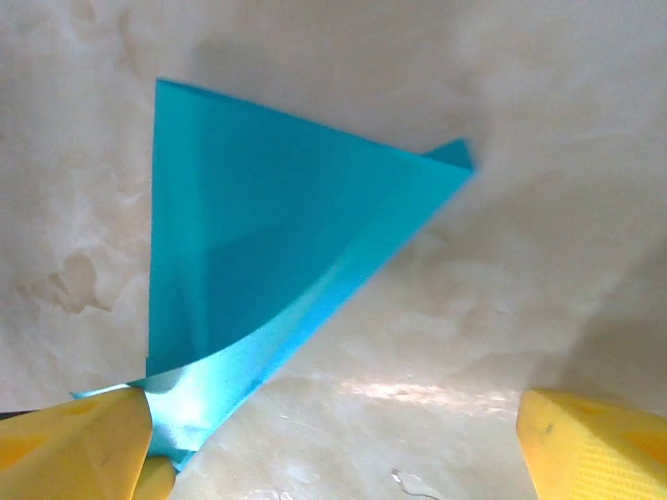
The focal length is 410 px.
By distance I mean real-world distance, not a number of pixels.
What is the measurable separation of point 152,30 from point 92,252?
9.3 cm

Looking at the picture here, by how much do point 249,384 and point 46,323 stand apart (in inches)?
5.23

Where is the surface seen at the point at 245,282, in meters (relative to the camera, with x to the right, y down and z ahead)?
(-0.026, 0.008, 0.119)

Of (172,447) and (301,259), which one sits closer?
(301,259)

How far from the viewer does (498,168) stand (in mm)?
88

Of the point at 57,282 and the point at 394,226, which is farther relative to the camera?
the point at 57,282

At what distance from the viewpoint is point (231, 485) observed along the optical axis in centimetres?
15.8

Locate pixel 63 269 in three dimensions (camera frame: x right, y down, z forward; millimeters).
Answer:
(-123, 7, 184)

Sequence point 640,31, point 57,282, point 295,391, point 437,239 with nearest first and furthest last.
point 640,31, point 437,239, point 295,391, point 57,282

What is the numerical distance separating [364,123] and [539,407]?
0.246ft

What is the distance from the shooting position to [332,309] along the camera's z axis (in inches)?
4.58

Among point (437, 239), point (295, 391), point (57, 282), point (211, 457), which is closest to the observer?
point (437, 239)

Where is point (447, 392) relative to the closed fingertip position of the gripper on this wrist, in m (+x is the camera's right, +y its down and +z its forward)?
(0.029, 0.000, 0.012)

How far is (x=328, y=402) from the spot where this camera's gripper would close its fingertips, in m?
0.033

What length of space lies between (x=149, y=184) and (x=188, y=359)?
2.48 inches

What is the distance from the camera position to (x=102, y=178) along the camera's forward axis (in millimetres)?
155

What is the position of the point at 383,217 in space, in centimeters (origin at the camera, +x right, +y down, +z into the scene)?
(1.2, -0.9, 9.9)

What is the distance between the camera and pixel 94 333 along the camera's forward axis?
7.20 inches

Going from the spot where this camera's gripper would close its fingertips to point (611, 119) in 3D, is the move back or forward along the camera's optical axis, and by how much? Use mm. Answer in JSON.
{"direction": "back", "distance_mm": 17}

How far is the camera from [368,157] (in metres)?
0.098

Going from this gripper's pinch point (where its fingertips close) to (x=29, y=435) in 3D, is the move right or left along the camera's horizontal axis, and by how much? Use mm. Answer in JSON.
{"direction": "left", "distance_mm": 53}

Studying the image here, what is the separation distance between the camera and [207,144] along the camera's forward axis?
0.383ft

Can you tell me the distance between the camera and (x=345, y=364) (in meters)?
0.119

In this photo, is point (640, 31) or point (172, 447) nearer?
point (640, 31)

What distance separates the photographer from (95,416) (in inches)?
2.97

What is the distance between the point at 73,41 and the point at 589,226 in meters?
0.174
